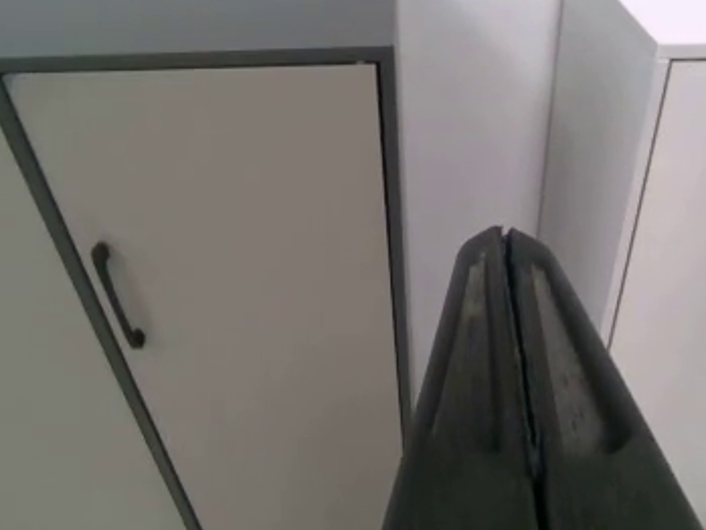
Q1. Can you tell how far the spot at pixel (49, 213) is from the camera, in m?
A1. about 0.505 m

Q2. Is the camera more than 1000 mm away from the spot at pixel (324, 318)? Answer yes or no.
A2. no

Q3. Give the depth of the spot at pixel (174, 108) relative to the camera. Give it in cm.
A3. about 45.3 cm

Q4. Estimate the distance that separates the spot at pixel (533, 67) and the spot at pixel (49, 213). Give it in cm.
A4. about 47.9 cm

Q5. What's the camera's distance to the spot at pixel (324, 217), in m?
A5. about 0.499 m

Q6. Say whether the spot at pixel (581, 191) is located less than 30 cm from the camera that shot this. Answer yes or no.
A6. no

